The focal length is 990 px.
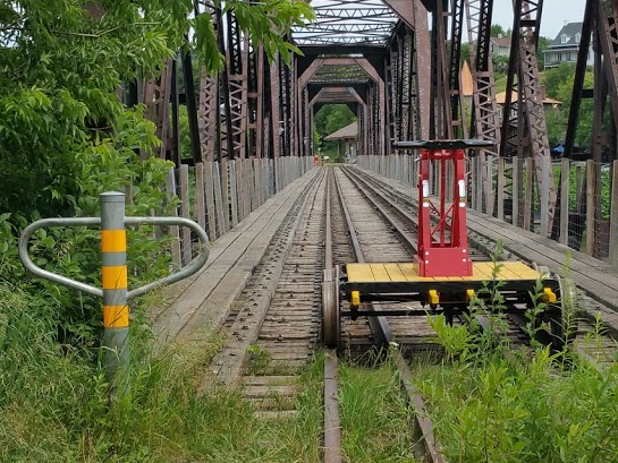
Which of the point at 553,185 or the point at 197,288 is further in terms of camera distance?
the point at 553,185

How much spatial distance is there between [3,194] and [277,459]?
116 inches

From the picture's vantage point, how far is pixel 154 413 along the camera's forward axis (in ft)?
16.4

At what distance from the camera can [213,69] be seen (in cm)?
449

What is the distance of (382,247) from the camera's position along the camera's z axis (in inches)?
640

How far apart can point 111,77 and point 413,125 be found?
38.2 metres

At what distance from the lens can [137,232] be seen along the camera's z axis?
6.64 m

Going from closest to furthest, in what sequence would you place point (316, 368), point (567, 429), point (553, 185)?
1. point (567, 429)
2. point (316, 368)
3. point (553, 185)

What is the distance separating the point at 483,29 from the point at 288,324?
17.2 m

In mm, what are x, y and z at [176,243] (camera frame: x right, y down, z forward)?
(-1705, 165, 13025)

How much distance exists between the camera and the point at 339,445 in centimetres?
468

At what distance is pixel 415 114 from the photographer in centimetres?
4481

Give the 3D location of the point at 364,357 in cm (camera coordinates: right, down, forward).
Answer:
(40, 92, 718)

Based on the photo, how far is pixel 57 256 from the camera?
6.12 m

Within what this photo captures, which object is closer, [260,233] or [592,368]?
[592,368]

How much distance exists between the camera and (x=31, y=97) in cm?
572

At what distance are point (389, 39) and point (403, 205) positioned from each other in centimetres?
3494

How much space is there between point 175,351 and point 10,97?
1719 millimetres

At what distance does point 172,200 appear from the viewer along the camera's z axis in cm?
740

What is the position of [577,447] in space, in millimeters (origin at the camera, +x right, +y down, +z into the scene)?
(1039, 839, 3743)

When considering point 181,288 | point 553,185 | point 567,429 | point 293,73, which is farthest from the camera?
point 293,73

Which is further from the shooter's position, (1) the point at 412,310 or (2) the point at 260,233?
(2) the point at 260,233

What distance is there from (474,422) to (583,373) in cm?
88
